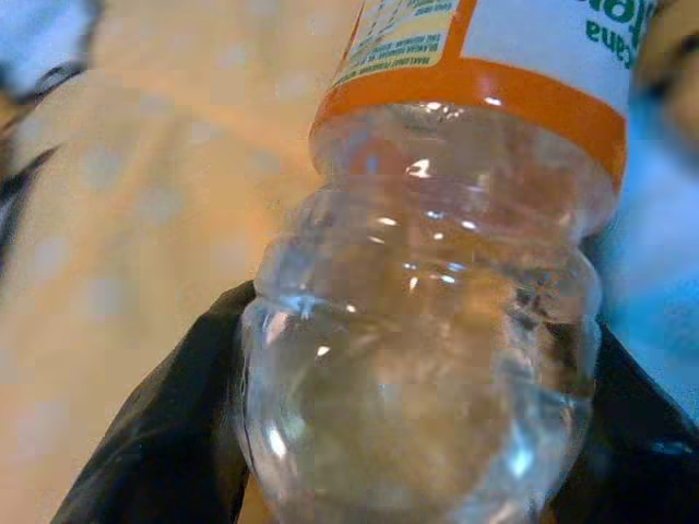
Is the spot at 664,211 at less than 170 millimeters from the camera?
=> yes
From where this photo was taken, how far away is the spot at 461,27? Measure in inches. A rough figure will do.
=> 3 inches
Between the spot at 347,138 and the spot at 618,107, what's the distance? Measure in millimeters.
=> 47 millimeters
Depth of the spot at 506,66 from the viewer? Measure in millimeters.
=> 69 millimeters
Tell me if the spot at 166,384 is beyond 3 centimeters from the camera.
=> yes
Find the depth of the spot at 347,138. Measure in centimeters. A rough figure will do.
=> 8 centimeters
